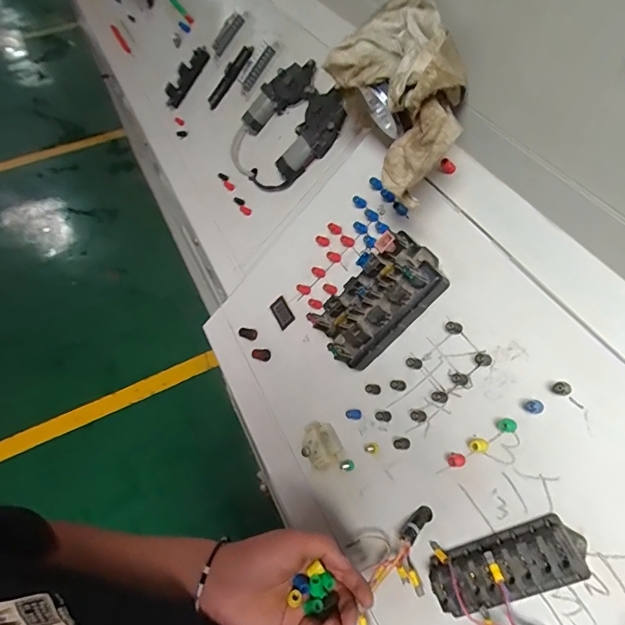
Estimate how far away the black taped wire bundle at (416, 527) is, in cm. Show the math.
Edge pixels: (428, 506), (401, 541)
Real size ≈ 4.6 cm
Size in pixels = √((428 − 401)² + (541 − 506)²) = 44 px
Focal length ≈ 440 px
Distance = focal length × real size / size in pixels = 440 × 4.6 / 44 = 46.0 cm
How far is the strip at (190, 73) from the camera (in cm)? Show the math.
Edge pixels: (205, 47), (167, 105)
Real size ≈ 14.7 cm
Size in pixels = √((205 − 167)² + (105 − 47)²) = 69 px
Distance = focal length × real size / size in pixels = 440 × 14.7 / 69 = 93.7 cm
